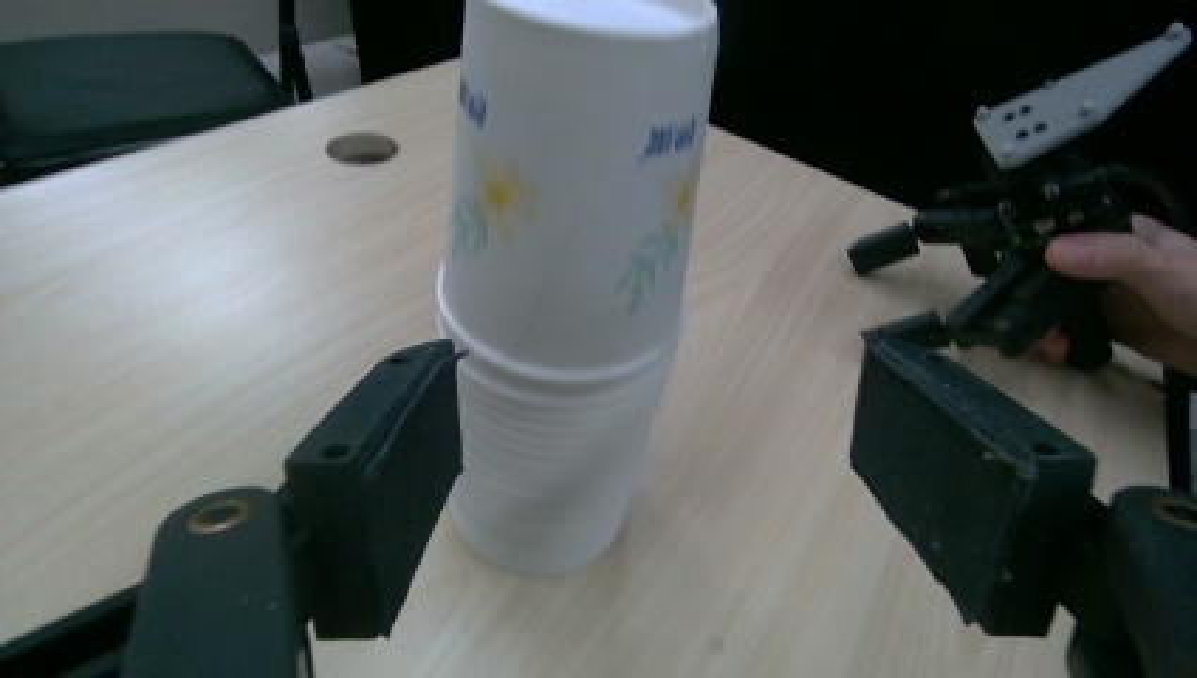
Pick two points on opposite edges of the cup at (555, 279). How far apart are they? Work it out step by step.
Real span ≈ 6.3 cm
Endpoints: (442, 268), (681, 293)
Span in the image = sqrt((681 - 442)^2 + (293 - 268)^2) = 240 px
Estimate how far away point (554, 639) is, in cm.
21.4
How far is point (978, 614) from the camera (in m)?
0.07
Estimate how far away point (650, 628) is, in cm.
22.2
